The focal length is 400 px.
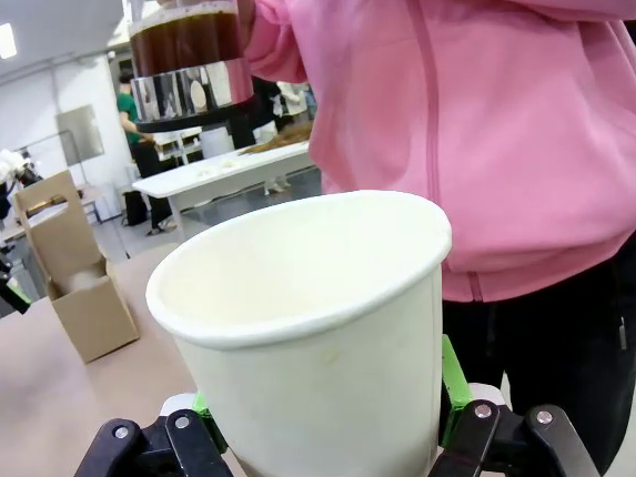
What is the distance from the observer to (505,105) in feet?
0.795

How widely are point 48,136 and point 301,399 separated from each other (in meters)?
6.534

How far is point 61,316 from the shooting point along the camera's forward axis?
407 mm

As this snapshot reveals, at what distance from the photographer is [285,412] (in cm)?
8.2

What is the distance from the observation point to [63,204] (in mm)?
462

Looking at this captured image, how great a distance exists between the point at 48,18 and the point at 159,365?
4.409m

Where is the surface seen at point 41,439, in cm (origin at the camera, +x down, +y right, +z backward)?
(20.3, -28.1, -30.5)

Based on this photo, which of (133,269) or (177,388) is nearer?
(177,388)

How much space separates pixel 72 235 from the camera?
47.4cm

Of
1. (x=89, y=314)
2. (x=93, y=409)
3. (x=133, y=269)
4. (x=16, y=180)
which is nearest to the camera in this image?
(x=93, y=409)

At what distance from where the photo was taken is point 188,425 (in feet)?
0.328

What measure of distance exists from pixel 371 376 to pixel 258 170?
1.593 meters

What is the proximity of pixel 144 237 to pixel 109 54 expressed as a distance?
11.392 ft

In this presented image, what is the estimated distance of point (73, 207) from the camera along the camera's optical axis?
46.6 centimetres

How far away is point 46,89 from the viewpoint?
4.816 metres

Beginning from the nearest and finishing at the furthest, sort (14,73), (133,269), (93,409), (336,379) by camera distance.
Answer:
(336,379) < (93,409) < (133,269) < (14,73)

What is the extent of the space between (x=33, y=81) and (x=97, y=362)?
6319mm

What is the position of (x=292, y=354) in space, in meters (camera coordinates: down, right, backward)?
(0.022, -0.005, -0.075)

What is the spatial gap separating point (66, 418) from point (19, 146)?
6.237 metres

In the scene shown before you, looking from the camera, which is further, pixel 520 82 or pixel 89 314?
pixel 89 314

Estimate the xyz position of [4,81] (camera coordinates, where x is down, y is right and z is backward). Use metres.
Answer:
(-2.382, -4.600, -4.359)

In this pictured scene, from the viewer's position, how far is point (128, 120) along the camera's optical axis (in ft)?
12.383

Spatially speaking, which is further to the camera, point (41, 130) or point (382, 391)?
point (41, 130)
